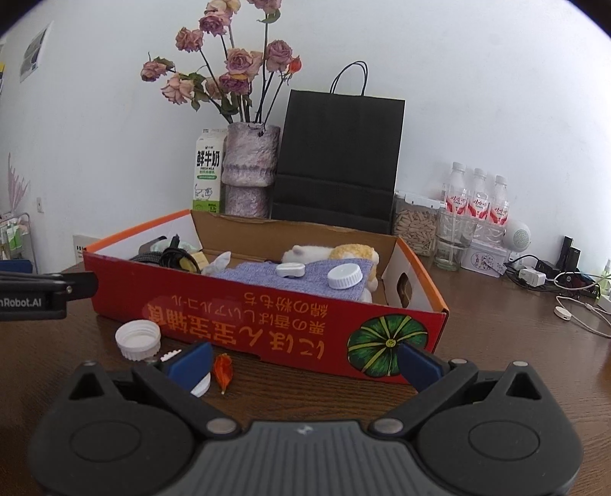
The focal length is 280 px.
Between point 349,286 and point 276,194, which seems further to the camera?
point 276,194

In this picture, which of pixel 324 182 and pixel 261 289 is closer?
pixel 261 289

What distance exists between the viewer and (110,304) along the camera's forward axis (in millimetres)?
229

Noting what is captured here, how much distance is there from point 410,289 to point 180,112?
0.807 meters

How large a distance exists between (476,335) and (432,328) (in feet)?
0.535

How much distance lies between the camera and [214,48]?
58.9cm

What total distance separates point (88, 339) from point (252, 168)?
1.621 ft

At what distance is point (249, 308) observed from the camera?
20.1 cm

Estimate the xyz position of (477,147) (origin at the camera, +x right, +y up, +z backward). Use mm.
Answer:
(424, 318, -559)

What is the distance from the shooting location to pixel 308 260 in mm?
346

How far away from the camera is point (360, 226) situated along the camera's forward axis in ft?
1.925

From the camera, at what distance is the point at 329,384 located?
0.209 metres

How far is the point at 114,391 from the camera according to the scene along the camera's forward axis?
2.37 inches

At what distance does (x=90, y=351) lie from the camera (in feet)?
0.628

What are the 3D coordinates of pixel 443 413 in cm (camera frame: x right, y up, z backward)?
(3.3, -3.3, -5.6)

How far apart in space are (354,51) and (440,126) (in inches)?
11.31

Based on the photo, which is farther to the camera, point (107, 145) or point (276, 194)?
point (107, 145)
